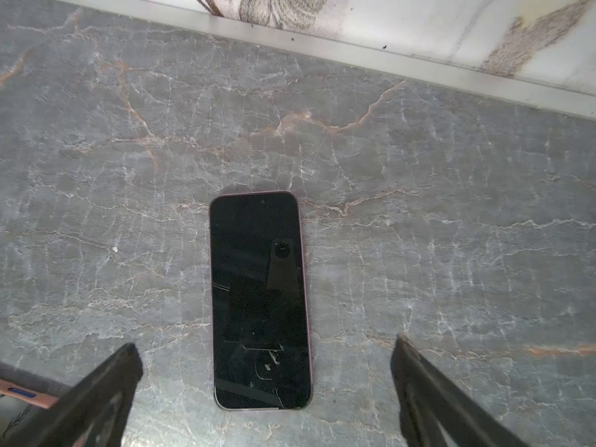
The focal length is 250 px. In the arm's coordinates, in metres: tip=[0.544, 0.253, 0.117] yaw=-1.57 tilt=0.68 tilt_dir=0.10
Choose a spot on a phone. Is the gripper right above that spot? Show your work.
Phone: at (260, 326)
Spot straight below the gripper: (271, 316)
Offset right in the picture ≈ -0.007 m
Offset up in the picture ≈ -0.007 m
Picture right, in the arm's axes = (cos(yaw), sin(yaw)) = (cos(-1.57), sin(-1.57)) = (0.001, -1.000)
Picture up, in the arm's axes = (-sin(yaw), cos(yaw)) = (1.000, 0.001)
Move = offset right × picture right + offset up × picture up = -0.007 × (0.001, -1.000) + (-0.007) × (1.000, 0.001) = (-0.007, 0.007) m
Target = tip + move = (0.544, 0.253) + (-0.007, 0.007) = (0.537, 0.260) m
Distance to move = √((-0.007)² + 0.007²) = 0.010 m
Lined up (within 0.02 m)? 0.010 < 0.02, so yes
